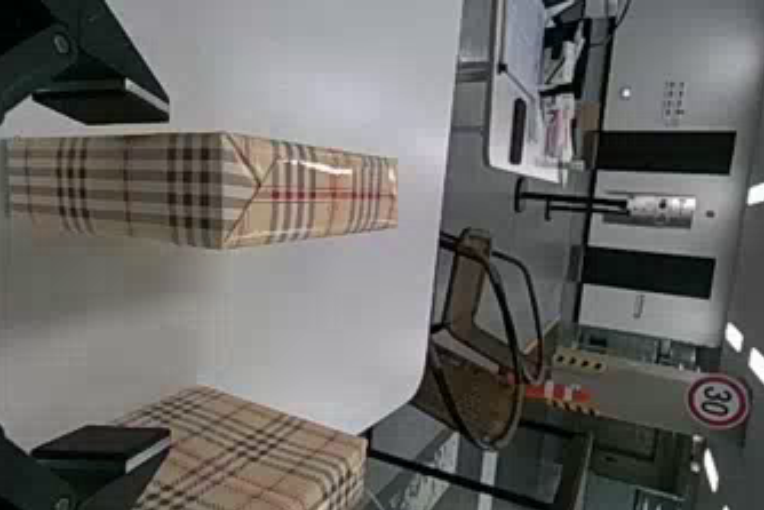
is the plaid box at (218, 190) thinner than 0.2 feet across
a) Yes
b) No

a)

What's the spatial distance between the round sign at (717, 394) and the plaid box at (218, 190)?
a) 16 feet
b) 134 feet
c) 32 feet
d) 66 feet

a)

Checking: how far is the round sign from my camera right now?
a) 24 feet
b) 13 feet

b)

